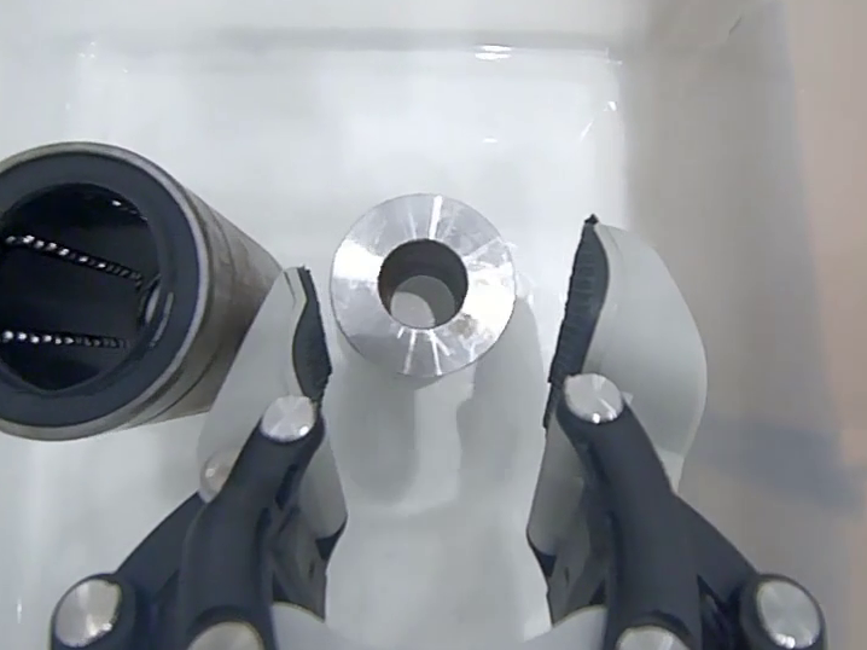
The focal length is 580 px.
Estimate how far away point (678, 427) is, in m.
0.098
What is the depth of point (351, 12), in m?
0.168
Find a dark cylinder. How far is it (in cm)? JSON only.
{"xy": [85, 296], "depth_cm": 12.6}
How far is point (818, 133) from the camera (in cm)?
10.0
